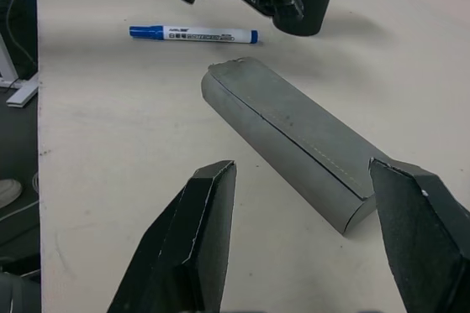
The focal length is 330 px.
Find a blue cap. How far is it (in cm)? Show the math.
Position in the image: (147, 33)
Edge pixels: (129, 32), (162, 32)
Span in the image = 162 − 129 = 33 px
Actual span ≈ 3.2 cm
Depth = focal length × actual span / span in the image = 330 × 3.2 / 33 = 32.0 cm
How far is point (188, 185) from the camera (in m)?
0.080
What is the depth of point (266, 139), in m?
0.217
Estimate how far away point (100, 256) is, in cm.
15.8
